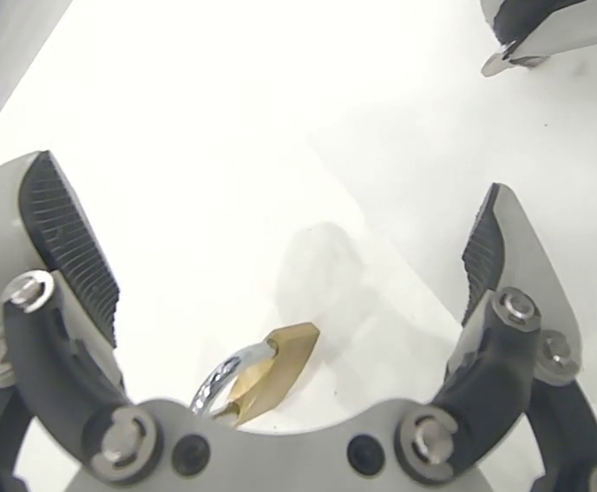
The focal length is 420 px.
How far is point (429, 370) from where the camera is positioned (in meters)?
0.179

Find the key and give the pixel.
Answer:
[502, 62]

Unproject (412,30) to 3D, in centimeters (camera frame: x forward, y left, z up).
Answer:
(18.5, -5.5, 10.2)

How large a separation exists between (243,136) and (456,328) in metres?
0.146

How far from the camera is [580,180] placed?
15.3 cm

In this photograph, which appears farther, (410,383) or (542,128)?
(410,383)

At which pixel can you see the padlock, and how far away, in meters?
(266, 372), 0.180 meters

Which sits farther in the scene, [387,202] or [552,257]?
[387,202]

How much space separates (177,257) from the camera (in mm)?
249

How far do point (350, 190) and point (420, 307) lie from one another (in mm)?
61

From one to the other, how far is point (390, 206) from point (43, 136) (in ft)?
1.009

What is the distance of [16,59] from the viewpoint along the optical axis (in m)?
2.107

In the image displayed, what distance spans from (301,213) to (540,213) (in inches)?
4.12

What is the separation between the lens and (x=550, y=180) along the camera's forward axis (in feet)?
0.518

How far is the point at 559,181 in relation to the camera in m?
0.157

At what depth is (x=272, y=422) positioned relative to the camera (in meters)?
0.213

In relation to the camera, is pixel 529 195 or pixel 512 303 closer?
pixel 512 303

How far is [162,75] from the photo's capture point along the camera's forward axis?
0.887ft

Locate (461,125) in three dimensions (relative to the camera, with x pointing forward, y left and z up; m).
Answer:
(0.174, -0.071, 0.052)
